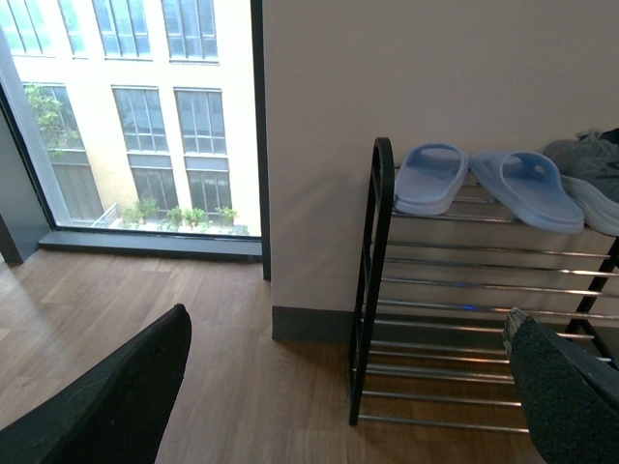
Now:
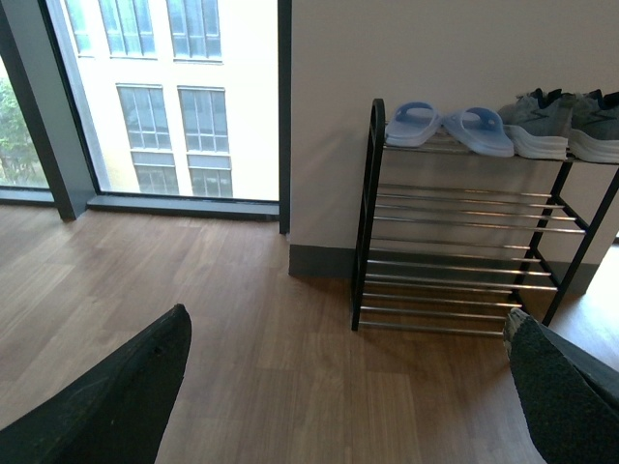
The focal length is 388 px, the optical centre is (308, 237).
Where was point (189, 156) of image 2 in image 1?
[186, 158]
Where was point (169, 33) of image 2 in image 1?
[165, 34]
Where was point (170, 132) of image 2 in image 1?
[167, 134]
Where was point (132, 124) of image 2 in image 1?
[129, 126]
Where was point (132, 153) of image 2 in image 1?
[129, 155]
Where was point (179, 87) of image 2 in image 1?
[175, 88]
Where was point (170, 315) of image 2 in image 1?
on the gripper
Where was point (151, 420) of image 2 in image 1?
on the gripper
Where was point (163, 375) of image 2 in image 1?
on the gripper
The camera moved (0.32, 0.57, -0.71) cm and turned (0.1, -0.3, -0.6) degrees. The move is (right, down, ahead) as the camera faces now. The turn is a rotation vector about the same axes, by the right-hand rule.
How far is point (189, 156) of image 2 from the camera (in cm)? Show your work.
In image 1: (186, 158)
Lens distortion: small
Without the rotation = (186, 158) rotated by (-0.1, 0.3, 0.6) degrees = (189, 158)
Disparity in y = 158 - 156 = 2 px, too small to triangulate
Depth by eye ≈ 151.3 cm
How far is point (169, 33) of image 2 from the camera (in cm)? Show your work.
In image 1: (165, 34)
Lens distortion: small
Without the rotation = (165, 34) rotated by (-0.1, 0.3, 0.6) degrees = (170, 34)
Disparity in x = 170 - 169 = 1 px, too small to triangulate
Depth by eye ≈ 127.8 cm
